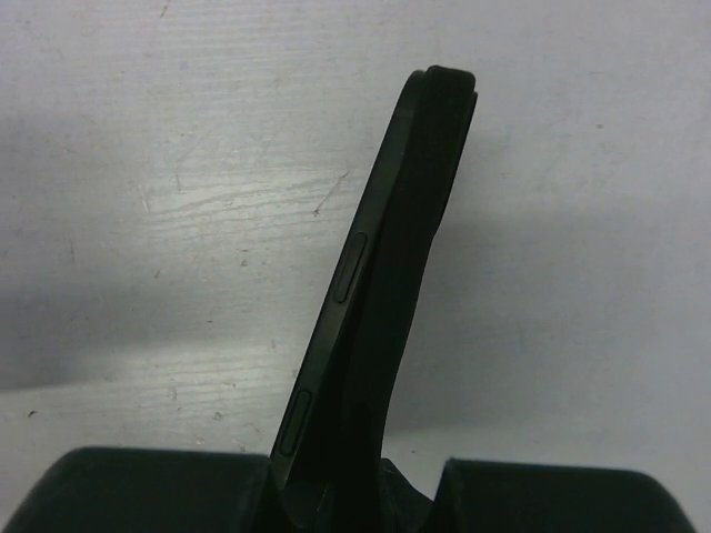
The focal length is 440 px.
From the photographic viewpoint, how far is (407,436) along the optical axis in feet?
0.679

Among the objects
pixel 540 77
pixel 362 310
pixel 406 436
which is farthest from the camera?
pixel 406 436

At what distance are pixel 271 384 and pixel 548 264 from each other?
12.9 centimetres

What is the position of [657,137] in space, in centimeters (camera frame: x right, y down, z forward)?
(11.3, -4.7, 16.0)

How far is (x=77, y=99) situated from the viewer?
15.2 cm

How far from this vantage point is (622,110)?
15.7 centimetres

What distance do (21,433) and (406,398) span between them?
0.592ft

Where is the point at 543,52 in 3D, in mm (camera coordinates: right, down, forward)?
(66, -73, 150)

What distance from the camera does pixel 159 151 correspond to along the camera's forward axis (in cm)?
15.9

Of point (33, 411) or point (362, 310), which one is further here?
point (33, 411)

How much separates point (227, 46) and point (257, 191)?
0.165ft

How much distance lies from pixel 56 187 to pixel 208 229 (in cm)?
5.8

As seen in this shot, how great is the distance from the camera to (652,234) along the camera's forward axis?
0.174 metres

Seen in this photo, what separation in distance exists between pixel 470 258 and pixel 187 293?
116 millimetres

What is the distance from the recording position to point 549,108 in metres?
0.156

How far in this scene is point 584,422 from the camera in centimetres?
20.6

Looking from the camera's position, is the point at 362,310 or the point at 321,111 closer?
the point at 362,310

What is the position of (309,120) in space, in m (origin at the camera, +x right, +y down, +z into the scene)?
(-0.016, -0.052, 0.156)

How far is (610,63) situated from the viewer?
0.497 feet

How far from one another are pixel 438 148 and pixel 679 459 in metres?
0.226

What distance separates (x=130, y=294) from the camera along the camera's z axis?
0.587 feet

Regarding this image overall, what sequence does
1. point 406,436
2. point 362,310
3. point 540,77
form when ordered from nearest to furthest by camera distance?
point 362,310
point 540,77
point 406,436

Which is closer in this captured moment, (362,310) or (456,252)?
(362,310)
